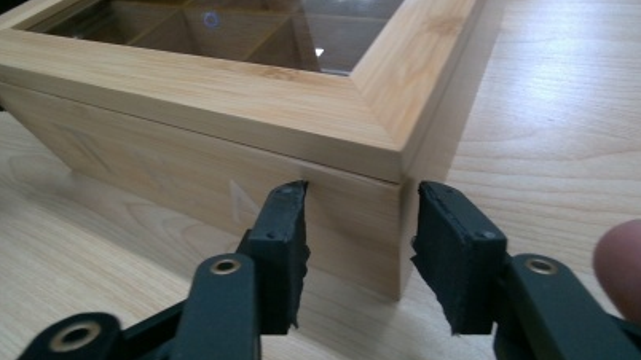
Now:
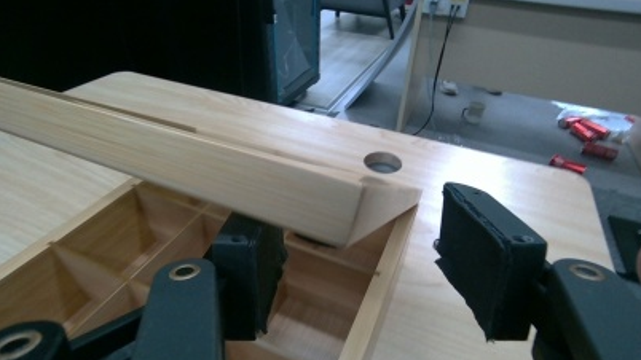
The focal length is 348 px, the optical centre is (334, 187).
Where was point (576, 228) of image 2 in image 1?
out of view
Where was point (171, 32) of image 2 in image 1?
out of view
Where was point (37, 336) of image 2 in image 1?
on the gripper
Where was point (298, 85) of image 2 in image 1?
out of view
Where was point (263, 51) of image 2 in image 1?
out of view
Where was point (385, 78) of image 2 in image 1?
out of view
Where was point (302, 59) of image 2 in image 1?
out of view
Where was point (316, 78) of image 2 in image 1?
out of view
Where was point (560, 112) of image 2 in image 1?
out of view
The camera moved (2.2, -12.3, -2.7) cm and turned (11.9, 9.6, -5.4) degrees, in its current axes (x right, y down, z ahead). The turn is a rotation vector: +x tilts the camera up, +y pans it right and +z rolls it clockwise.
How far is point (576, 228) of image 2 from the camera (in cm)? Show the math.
Same point in image 1: out of view, so can't triangulate
Depth ≈ 36.7 cm
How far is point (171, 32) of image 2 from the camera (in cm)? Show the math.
Same point in image 1: out of view, so can't triangulate
Depth ≈ 128.3 cm
